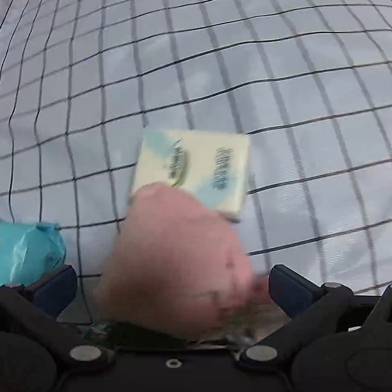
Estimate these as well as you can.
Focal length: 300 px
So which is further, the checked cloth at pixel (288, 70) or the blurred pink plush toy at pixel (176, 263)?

checked cloth

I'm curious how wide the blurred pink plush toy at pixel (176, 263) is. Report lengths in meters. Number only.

0.086

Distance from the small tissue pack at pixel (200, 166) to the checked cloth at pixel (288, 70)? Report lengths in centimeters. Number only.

10.9

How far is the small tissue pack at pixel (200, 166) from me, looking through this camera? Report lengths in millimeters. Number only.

180

